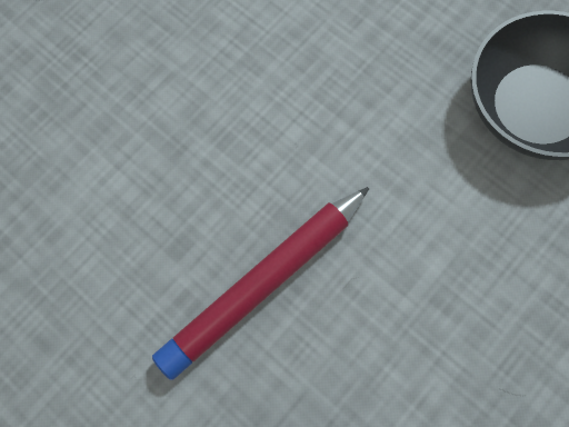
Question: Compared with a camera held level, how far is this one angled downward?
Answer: 72 deg.

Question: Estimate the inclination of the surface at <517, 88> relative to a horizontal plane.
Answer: 0 deg.

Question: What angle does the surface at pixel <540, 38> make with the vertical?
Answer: 36 deg.

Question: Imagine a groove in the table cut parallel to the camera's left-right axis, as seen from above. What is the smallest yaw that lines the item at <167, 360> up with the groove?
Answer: 41 deg.

